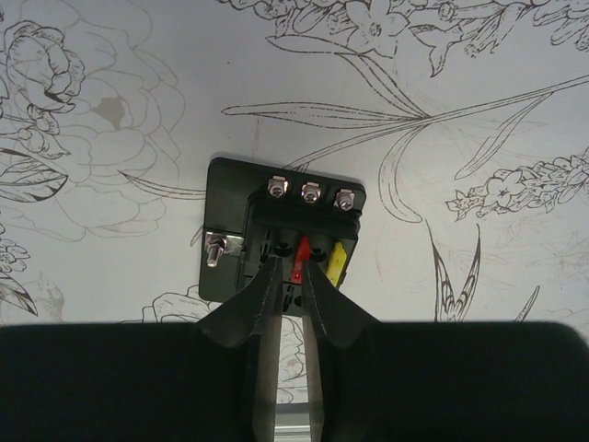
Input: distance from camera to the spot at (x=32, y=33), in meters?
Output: I'd estimate 0.128 m.
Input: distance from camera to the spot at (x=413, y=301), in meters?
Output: I'd estimate 0.205 m.
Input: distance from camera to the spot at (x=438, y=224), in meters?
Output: I'd estimate 0.174 m.
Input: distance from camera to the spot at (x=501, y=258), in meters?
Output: I'd estimate 0.187 m.
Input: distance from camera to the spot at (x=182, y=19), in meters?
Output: I'd estimate 0.125 m.
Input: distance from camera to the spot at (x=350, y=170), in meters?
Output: I'd estimate 0.158 m.
